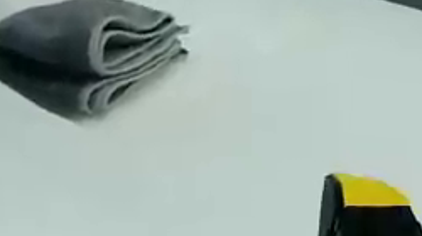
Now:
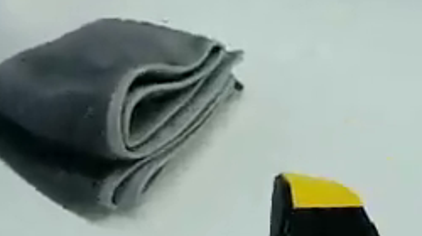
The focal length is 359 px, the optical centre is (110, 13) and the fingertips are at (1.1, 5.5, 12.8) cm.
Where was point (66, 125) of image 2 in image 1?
[61, 50]
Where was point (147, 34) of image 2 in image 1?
[120, 5]
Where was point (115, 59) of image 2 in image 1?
[95, 17]
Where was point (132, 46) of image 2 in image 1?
[108, 9]
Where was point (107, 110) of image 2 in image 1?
[89, 39]
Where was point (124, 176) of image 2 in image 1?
[96, 86]
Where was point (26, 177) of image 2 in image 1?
[23, 93]
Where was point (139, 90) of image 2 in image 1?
[109, 31]
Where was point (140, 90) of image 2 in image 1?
[110, 31]
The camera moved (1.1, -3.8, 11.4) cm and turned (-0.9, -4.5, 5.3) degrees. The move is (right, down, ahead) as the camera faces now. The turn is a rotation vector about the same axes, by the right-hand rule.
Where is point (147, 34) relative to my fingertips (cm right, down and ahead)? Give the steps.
In image 1: (120, 5)
Lens distortion: small
Without the rotation = (120, 5) rotated by (0.9, 4.5, -5.3) degrees = (147, -3)
Disparity in y = -3 − 34 = -37 px
Pixels from centre = -3 − 13 = -16 px
Depth = (focal length × move down − pixels from centre × move ahead) / disparity = (359 × (-3.8) − (-16) × 11.4) / (-37) = (-1364.2 − (-182.4)) / (-37) = -1181.8 / (-37) = 31.9 cm
Right of the camera = (x − centre x) × depth / focal length = (147 − 110) × 31.9 / 359 = 3.3 cm
Down from the camera = (y − centre y) × depth / focal length = (34 − 13) × 31.9 / 359 = 1.9 cm
Offset = (right, down, depth) − fingertips = (3.3, 1.9, 31.9) − (1.1, 5.5, 12.8) = (2.2, -3.6, 19.1) cm
Between the fingers? no
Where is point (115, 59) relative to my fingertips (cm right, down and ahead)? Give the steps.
In image 1: (95, 17)
Lens distortion: small
Without the rotation = (95, 17) rotated by (0.9, 4.5, -5.3) degrees = (123, 11)
Disparity in y = 11 − 59 = -48 px
Pixels from centre = 11 − 13 = -2 px
Depth = (focal length × move down − pixels from centre × move ahead) / disparity = (359 × (-3.8) − (-2) × 11.4) / (-48) = (-1364.2 − (-22.8)) / (-48) = -1341.4 / (-48) = 27.9 cm
Right of the camera = (x − centre x) × depth / focal length = (115 − 110) × 27.9 / 359 = 0.4 cm
Down from the camera = (y − centre y) × depth / focal length = (59 − 13) × 27.9 / 359 = 3.6 cm
Offset = (right, down, depth) − fingertips = (0.4, 3.6, 27.9) − (1.1, 5.5, 12.8) = (-0.7, -1.9, 15.1) cm
Between the fingers? no
